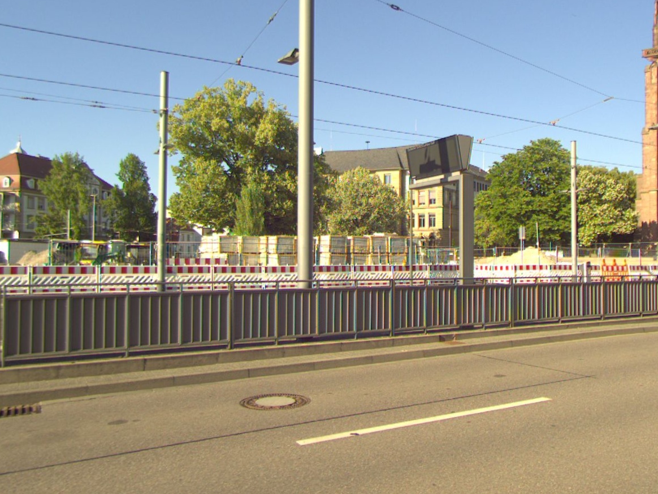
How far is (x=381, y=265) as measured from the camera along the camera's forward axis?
86.3 ft

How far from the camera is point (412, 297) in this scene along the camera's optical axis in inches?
384

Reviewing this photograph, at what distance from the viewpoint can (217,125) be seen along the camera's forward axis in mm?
61480

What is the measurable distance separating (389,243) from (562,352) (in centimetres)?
1864

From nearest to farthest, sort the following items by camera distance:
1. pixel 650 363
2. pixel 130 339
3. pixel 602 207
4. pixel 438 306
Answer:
pixel 130 339 → pixel 650 363 → pixel 438 306 → pixel 602 207

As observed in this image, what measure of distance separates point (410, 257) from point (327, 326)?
61.4 feet

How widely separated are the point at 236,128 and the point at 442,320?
5312 centimetres

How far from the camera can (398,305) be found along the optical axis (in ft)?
31.4

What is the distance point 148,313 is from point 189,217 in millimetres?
60867

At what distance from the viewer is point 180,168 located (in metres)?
63.5

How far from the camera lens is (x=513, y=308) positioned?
1097 centimetres

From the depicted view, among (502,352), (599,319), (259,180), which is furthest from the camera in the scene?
(259,180)

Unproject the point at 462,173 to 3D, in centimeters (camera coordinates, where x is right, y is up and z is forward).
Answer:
(255, 135, 1051)

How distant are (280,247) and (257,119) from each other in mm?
39597

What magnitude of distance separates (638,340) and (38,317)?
9.84m

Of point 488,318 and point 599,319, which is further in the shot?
point 599,319

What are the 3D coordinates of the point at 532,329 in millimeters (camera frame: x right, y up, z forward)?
(4035, -1573, 10950)

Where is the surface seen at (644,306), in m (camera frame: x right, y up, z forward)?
(7.49, -1.35, 12.99)

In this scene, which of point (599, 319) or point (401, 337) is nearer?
point (401, 337)

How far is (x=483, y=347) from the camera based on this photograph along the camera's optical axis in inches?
380

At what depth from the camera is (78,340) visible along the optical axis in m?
7.19

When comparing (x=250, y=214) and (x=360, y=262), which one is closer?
(x=360, y=262)

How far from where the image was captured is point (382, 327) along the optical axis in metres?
9.46
